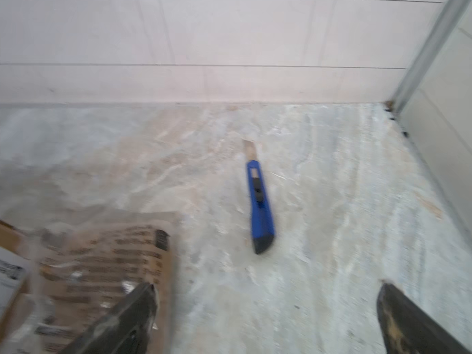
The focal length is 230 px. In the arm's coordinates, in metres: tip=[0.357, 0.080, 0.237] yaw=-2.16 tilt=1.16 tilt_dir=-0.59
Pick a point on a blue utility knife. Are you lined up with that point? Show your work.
Blue utility knife: at (262, 228)
Where the gripper would land if lowered straight down: (256, 343)
Gap right in the image ≈ 0.008 m
Gap up in the image ≈ 0.126 m
Image right, in the arm's axes = (cos(yaw), sin(yaw)) = (cos(-2.16), sin(-2.16)) = (-0.556, -0.831)
Image up, in the arm's axes = (-sin(yaw), cos(yaw)) = (0.831, -0.556)
Move = gap right * image right + gap up * image up = 0.008 * (-0.556, -0.831) + 0.126 * (0.831, -0.556) = (0.100, -0.077) m
New position = tip + move = (0.357, 0.080) + (0.100, -0.077) = (0.457, 0.003) m
Distance to move = sqrt(0.100^2 + (-0.077)^2) = 0.126 m
Lined up (within 0.02 m)? 0.126 >= 0.02, so no
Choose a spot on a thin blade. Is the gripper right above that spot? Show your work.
Thin blade: at (249, 146)
Where the gripper would land if lowered straight down: (256, 343)
Gap right in the image ≈ -0.015 m
Gap up in the image ≈ 0.291 m
Image right, in the arm's axes = (cos(yaw), sin(yaw)) = (cos(-2.16), sin(-2.16)) = (-0.556, -0.831)
Image up, in the arm's axes = (-sin(yaw), cos(yaw)) = (0.831, -0.556)
Move = gap right * image right + gap up * image up = -0.015 * (-0.556, -0.831) + 0.291 * (0.831, -0.556) = (0.250, -0.149) m
New position = tip + move = (0.357, 0.080) + (0.250, -0.149) = (0.607, -0.069) m
Distance to move = sqrt(0.250^2 + (-0.149)^2) = 0.291 m
Lined up (within 0.02 m)? 0.291 >= 0.02, so no
